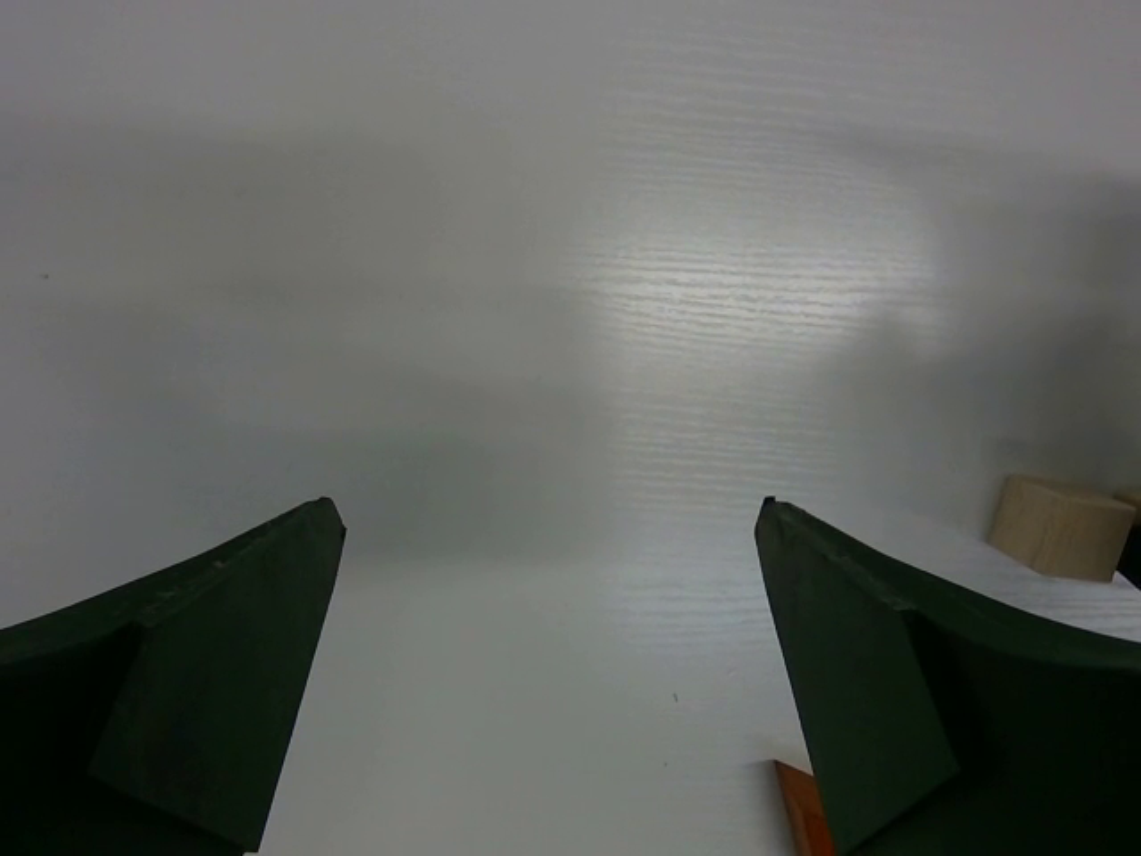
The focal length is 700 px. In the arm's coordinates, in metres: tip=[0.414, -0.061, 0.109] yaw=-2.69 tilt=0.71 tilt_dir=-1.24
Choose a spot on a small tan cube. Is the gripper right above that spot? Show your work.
Small tan cube: at (1067, 530)
Where the gripper would land: (528, 436)
Error right in the image: about 0.187 m
Error up in the image: about -0.034 m
Image right, in the arm's axes = (cos(yaw), sin(yaw)) = (cos(-2.69), sin(-2.69)) = (-0.900, -0.436)
Image up, in the arm's axes = (-sin(yaw), cos(yaw)) = (0.436, -0.900)
Move = error right * image right + error up * image up = 0.187 * (-0.900, -0.436) + (-0.034) * (0.436, -0.900) = (-0.183, -0.051) m
Goal = tip + move = (0.414, -0.061) + (-0.183, -0.051) = (0.231, -0.112) m
Length of the move = sqrt((-0.183)^2 + (-0.051)^2) = 0.190 m
Lined up (within 0.02 m)? 0.190 >= 0.02, so no
